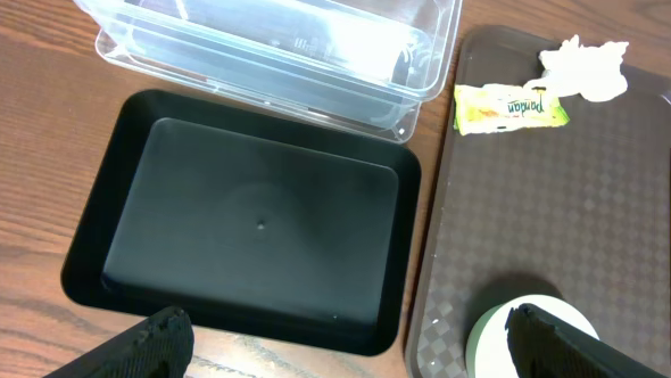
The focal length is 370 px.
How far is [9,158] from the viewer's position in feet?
1.117

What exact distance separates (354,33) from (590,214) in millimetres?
322

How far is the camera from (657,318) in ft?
1.198

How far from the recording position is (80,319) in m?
0.314

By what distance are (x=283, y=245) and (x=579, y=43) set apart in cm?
42.8

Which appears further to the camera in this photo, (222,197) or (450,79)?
(450,79)

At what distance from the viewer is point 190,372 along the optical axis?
31.2cm

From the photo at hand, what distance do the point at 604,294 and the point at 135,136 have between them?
1.588 ft

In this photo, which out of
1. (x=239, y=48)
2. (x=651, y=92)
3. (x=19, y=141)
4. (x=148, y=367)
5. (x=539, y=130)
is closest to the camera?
(x=148, y=367)

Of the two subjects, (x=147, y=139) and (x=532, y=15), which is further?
(x=532, y=15)

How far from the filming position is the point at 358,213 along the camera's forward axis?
0.359 m

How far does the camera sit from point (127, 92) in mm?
366

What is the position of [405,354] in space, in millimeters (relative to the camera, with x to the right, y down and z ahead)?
(63, 150, 329)

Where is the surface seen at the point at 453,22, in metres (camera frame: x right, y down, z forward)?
(0.098, -0.138, 0.304)

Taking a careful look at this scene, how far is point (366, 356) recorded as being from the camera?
0.305m

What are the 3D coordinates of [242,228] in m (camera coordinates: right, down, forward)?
(-0.085, 0.036, 0.345)

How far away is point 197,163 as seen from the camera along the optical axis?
354 mm

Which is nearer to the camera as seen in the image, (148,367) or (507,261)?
(148,367)

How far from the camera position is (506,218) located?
1.231ft

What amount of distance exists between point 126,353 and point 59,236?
0.329m

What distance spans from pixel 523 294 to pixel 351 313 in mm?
173

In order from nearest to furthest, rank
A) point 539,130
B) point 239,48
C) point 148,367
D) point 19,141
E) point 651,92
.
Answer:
point 148,367
point 239,48
point 19,141
point 539,130
point 651,92

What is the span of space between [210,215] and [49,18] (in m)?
0.260
